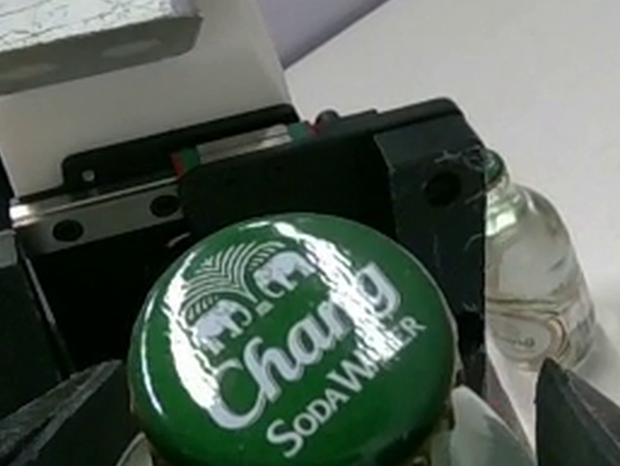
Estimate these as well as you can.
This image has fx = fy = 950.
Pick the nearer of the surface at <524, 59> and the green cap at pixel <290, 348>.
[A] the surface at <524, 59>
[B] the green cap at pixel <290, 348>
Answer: [B]
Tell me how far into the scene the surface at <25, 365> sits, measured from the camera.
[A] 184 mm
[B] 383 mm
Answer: [A]
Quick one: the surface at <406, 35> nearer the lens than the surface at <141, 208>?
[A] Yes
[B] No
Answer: [B]
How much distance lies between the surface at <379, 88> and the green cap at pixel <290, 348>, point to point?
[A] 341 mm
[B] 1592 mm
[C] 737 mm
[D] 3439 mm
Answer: [C]
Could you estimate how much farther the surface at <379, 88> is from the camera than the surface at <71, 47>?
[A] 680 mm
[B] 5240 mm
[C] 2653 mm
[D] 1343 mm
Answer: [A]
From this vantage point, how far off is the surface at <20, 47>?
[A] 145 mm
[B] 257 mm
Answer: [A]
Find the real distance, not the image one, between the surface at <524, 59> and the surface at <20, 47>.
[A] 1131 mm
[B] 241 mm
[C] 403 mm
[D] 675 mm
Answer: [D]
